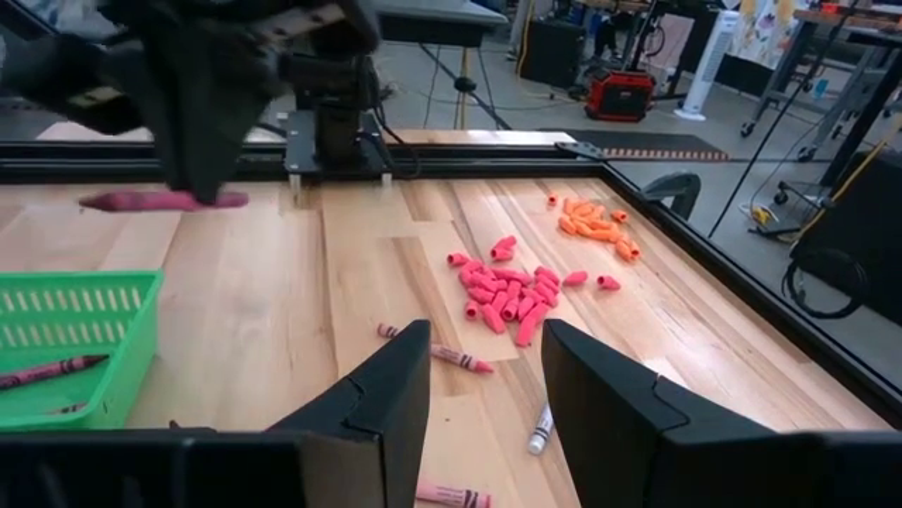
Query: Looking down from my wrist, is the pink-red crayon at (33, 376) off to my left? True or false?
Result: true
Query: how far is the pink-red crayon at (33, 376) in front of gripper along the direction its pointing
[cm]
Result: about 13.7 centimetres
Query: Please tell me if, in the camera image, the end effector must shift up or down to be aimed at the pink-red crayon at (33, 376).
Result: down
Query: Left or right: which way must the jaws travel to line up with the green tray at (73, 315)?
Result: left
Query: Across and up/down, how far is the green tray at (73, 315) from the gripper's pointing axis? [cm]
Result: left 25.2 centimetres, down 8.2 centimetres
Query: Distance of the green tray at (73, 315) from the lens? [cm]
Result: about 29.0 centimetres
